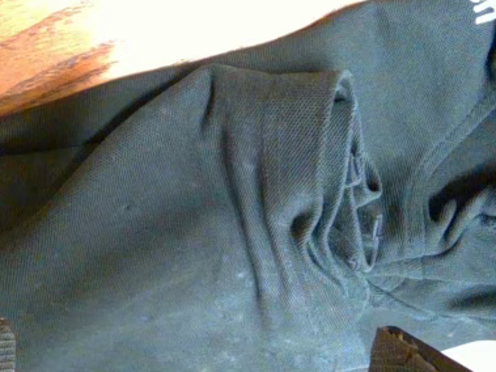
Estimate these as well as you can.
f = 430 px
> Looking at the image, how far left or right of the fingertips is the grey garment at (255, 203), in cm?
2.4 cm right
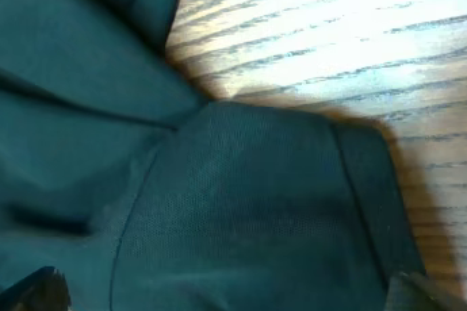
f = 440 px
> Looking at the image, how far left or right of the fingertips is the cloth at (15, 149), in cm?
11.0 cm left
